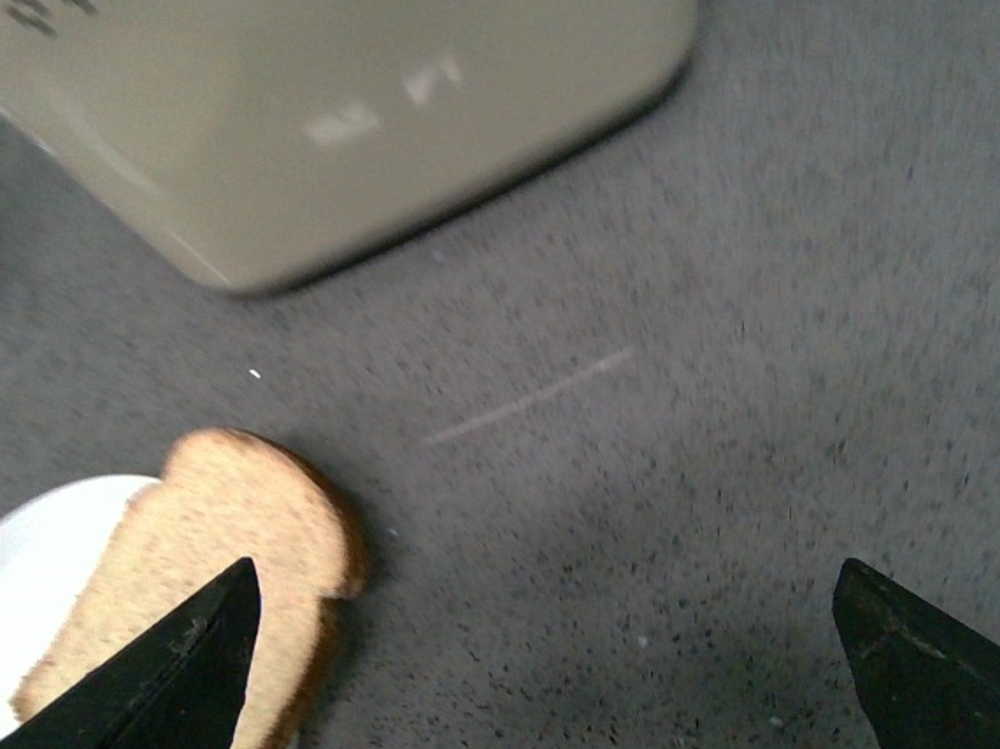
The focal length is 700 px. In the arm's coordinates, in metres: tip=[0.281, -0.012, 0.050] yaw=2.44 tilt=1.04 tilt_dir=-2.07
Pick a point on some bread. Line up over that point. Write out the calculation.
Bread: at (235, 499)
Where the gripper would land: (641, 685)
Gap right in the picture ≈ -0.126 m
Gap up in the picture ≈ 0.060 m
Picture right, in the arm's axes = (cos(yaw), sin(yaw)) = (cos(2.44), sin(2.44)) = (-0.764, 0.645)
Picture up, in the arm's axes = (-sin(yaw), cos(yaw)) = (-0.645, -0.764)
Move = gap right * picture right + gap up * picture up = -0.126 * (-0.764, 0.645) + 0.060 * (-0.645, -0.764) = (0.058, -0.127) m
New position = tip + move = (0.281, -0.012) + (0.058, -0.127) = (0.339, -0.139) m
Distance to move = sqrt(0.058^2 + (-0.127)^2) = 0.140 m
Lined up already (within 0.02 m)? 0.140 >= 0.02, so no
